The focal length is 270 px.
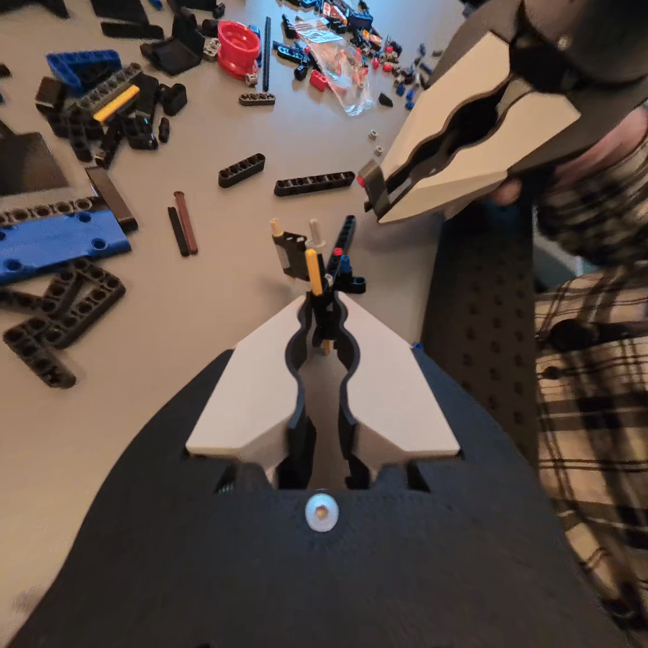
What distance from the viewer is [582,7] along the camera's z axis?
128 mm

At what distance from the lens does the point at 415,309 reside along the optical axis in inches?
8.26

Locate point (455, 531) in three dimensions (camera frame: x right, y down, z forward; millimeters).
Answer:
(23, 36, 47)

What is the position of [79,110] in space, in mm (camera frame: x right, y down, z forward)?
(-139, -121, 155)

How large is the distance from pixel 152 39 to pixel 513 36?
0.773 ft

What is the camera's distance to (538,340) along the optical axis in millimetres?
253

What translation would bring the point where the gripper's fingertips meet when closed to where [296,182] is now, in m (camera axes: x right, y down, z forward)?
(-0.020, -0.086, 0.044)

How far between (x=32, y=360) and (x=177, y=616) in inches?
4.91

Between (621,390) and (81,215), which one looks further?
(621,390)

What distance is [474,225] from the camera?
9.47 inches

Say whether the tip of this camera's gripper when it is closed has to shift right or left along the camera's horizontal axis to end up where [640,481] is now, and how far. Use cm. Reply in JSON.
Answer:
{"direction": "right", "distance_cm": 20.4}

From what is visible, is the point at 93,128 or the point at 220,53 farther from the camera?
the point at 220,53

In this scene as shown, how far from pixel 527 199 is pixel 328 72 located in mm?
235

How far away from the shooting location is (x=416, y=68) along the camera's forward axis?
1.078 ft

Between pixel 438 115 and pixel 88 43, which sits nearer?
pixel 438 115

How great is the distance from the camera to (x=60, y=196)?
13.5cm

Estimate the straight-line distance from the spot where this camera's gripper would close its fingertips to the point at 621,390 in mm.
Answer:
220

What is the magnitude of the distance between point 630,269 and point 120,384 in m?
0.404

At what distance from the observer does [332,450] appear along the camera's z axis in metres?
0.153

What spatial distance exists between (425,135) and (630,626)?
0.359 metres

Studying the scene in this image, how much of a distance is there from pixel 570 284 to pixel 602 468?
0.603ft

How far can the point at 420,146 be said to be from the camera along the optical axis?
0.141 metres

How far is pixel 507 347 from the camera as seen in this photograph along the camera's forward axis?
0.205 m

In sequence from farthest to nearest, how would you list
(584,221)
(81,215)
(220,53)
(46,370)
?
(584,221)
(220,53)
(81,215)
(46,370)

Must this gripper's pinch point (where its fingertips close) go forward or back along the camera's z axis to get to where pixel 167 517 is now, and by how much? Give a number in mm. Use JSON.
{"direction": "back", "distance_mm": 103}

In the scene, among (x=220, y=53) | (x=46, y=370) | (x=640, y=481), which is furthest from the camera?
(x=220, y=53)

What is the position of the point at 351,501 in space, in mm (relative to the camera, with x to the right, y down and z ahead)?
(5, 33, 51)
